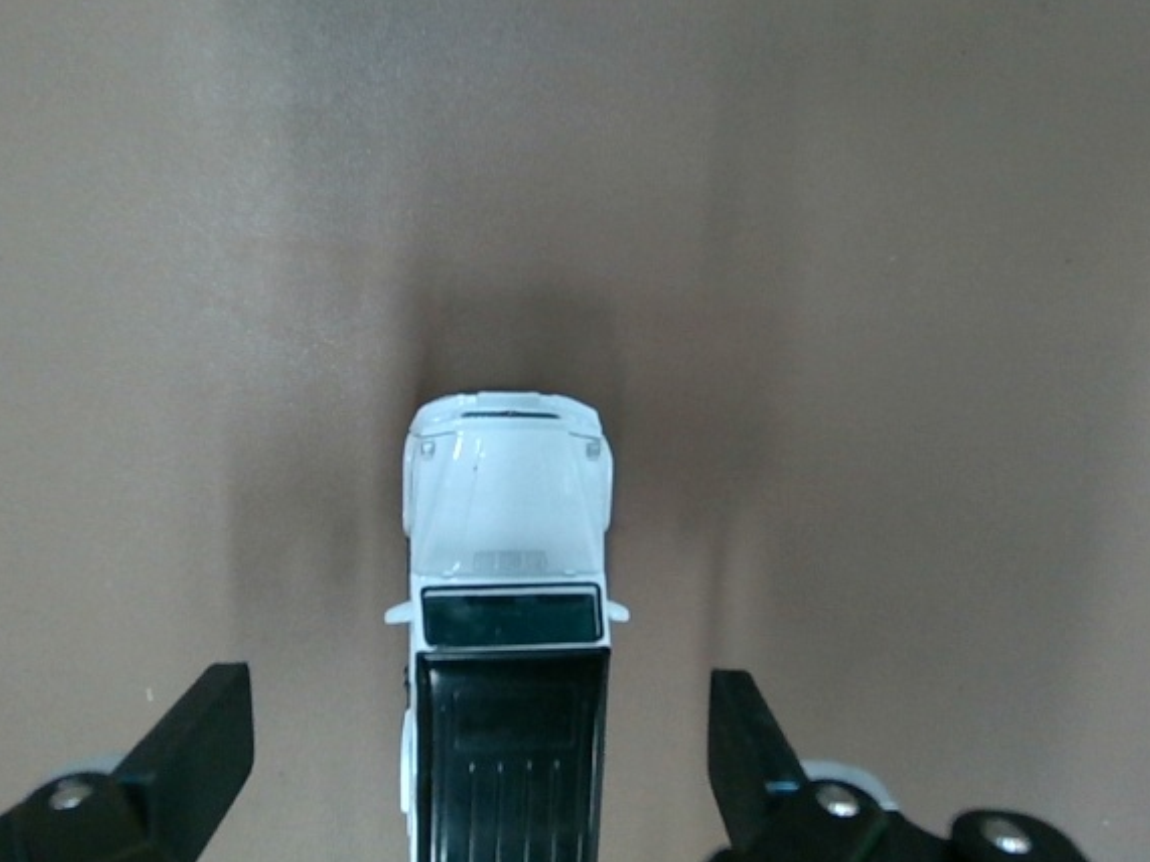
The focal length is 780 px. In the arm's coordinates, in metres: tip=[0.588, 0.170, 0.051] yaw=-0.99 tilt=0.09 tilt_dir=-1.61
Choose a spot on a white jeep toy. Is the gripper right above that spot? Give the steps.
White jeep toy: at (508, 613)
Where the gripper would land: (486, 674)
Gap right in the picture ≈ 0.006 m
Gap up in the picture ≈ 0.011 m
Picture right, in the arm's axes = (cos(yaw), sin(yaw)) = (cos(-0.99), sin(-0.99)) = (0.549, -0.836)
Picture up, in the arm's axes = (-sin(yaw), cos(yaw)) = (0.836, 0.549)
Move = gap right * picture right + gap up * picture up = 0.006 * (0.549, -0.836) + 0.011 * (0.836, 0.549) = (0.012, 0.001) m
Target = tip + move = (0.588, 0.170) + (0.012, 0.001) = (0.600, 0.171) m
Distance to move = sqrt(0.012^2 + 0.001^2) = 0.012 m
Lined up (within 0.02 m)? 0.012 < 0.02, so yes
